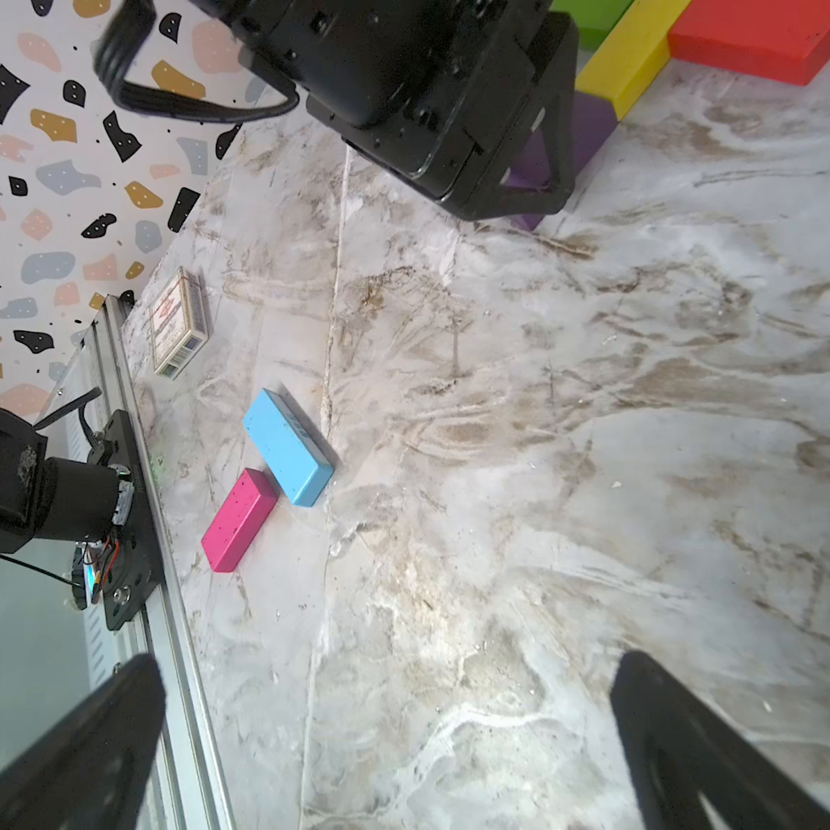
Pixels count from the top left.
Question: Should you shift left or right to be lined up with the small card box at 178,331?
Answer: Left.

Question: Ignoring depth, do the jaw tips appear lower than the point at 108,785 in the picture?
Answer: No.

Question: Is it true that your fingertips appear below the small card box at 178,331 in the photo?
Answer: Yes.

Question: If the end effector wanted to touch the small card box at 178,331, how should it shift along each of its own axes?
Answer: Left by 192 mm, down by 38 mm, forward by 336 mm.

